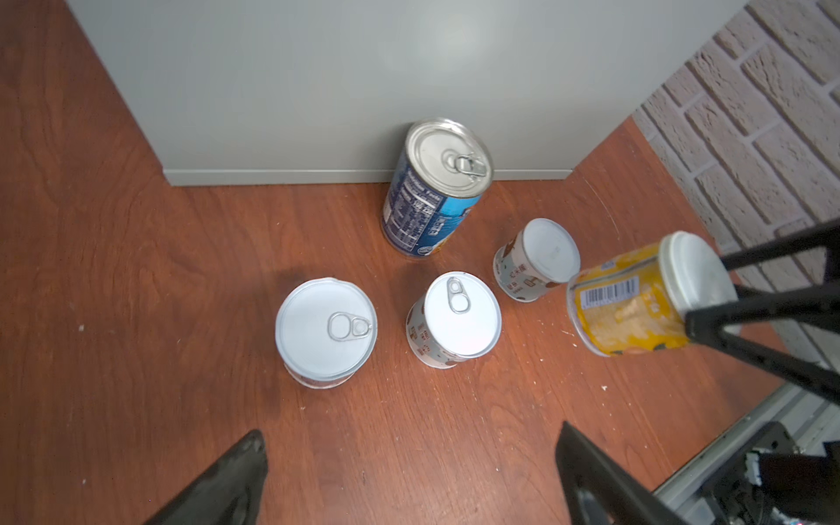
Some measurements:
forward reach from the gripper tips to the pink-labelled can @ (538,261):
227 mm
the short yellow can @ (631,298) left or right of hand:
right
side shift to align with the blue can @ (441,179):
28 mm right
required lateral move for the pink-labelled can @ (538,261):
right
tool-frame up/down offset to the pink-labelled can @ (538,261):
44 mm down
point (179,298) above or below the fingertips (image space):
above
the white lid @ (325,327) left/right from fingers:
65 mm left
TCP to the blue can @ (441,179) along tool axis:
201 mm
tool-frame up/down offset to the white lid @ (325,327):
48 mm down
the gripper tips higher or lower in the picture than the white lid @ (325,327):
lower
